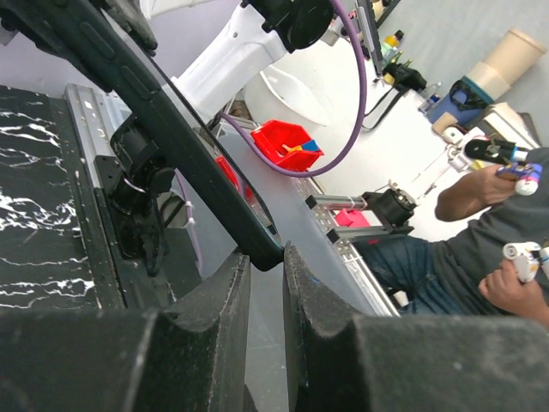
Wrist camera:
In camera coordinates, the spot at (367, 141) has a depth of two hundred thirty-two centimetres.
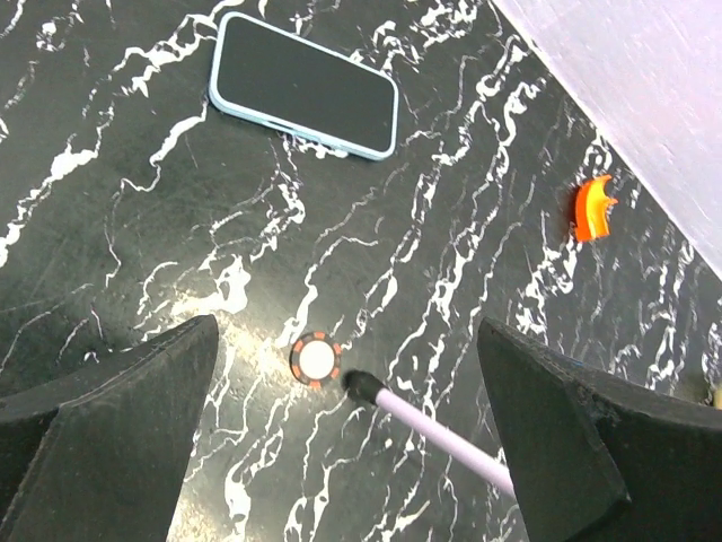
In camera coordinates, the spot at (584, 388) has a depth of nine centimetres.
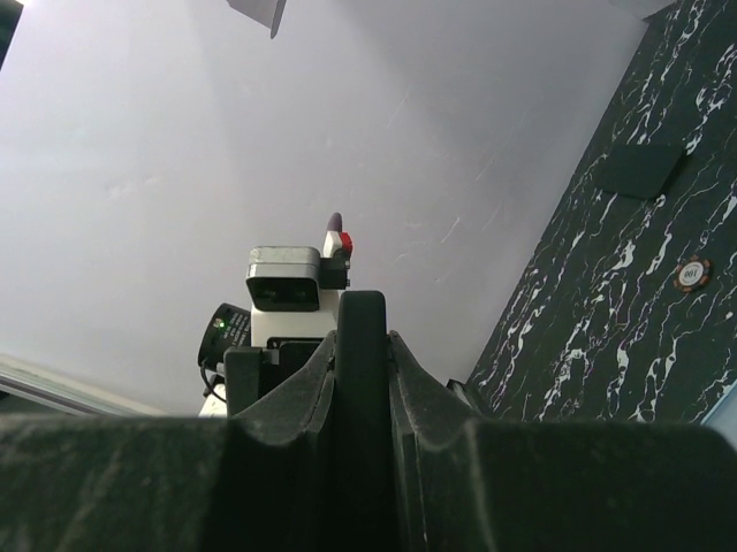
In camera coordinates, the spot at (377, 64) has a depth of seventy-seven centimetres.
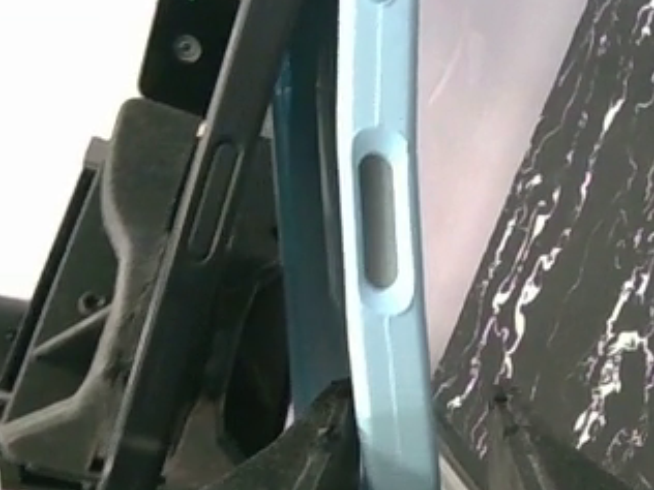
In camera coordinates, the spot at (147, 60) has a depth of twenty-six centimetres.
